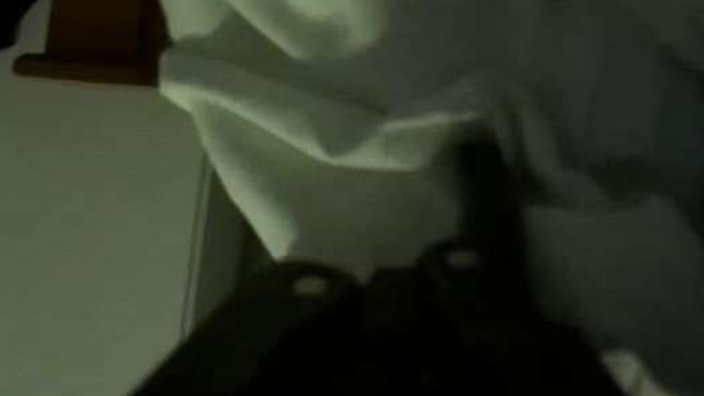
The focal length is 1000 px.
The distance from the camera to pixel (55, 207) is 143 centimeters.
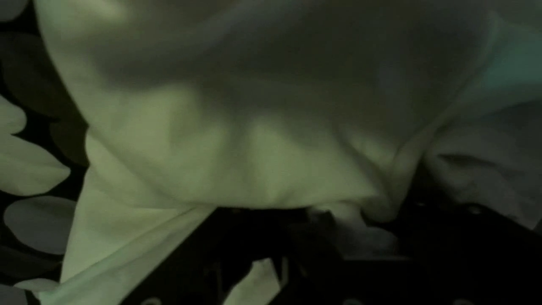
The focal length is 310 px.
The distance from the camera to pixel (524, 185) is 12 centimeters.
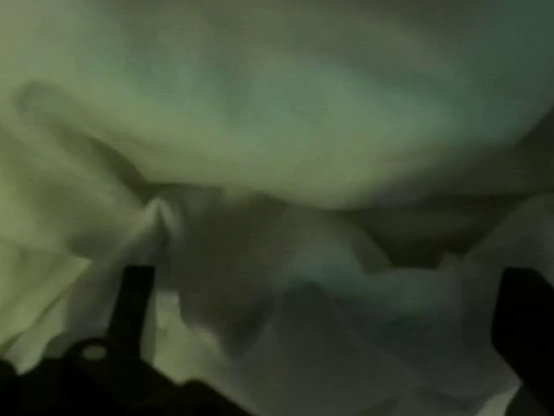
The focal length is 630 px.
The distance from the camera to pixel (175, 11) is 13 centimeters.
